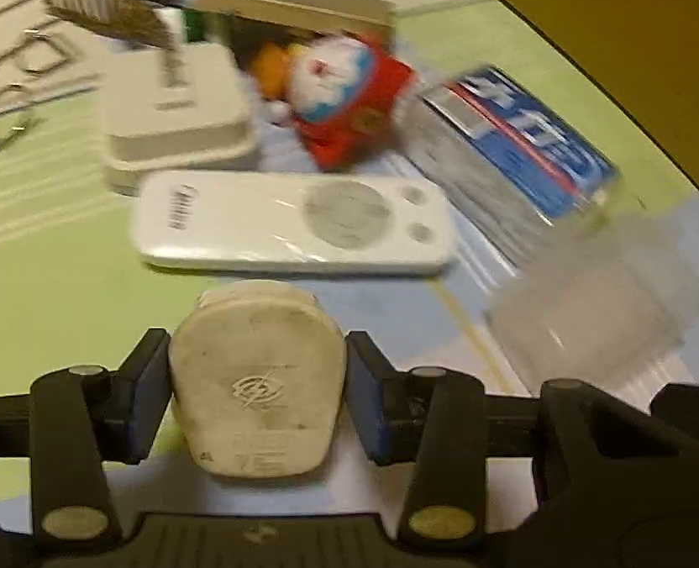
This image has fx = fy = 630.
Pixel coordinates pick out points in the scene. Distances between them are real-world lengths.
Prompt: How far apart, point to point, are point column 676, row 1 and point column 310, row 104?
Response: about 18.3 centimetres

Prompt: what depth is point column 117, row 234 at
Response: about 22.3 centimetres

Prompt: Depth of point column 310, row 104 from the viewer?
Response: about 23.4 centimetres

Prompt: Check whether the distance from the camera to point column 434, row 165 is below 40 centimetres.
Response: yes

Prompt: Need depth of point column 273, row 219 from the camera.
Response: about 21.9 centimetres

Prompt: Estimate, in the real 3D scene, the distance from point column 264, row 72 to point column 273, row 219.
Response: about 8.3 centimetres

